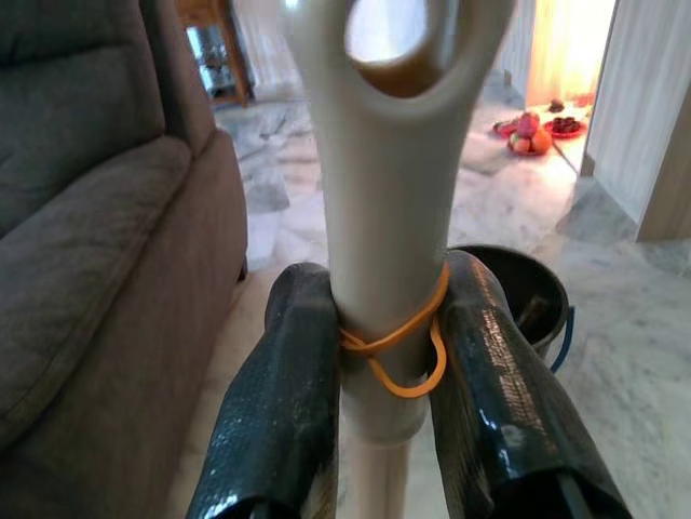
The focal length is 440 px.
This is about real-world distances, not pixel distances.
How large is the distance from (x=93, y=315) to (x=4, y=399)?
137 mm

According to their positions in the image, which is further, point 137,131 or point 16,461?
point 137,131

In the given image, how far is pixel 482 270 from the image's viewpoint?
0.084 m

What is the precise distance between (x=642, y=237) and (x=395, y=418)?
4.628 feet

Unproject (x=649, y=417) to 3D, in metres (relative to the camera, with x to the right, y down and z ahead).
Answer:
(0.581, 0.311, 0.852)

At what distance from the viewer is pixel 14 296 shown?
0.526 m

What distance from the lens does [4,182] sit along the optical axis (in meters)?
0.880

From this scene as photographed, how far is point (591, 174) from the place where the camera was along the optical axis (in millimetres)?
1543

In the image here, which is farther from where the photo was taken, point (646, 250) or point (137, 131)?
point (646, 250)

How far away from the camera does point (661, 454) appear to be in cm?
79.8

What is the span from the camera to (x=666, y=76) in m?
1.077

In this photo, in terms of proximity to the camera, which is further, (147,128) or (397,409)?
(147,128)

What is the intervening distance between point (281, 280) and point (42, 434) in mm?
526

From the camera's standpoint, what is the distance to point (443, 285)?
0.076m

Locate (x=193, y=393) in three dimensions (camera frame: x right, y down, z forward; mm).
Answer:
(-313, 271, 878)

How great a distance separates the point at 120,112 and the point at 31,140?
17.8 cm

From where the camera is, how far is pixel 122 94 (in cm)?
84.8
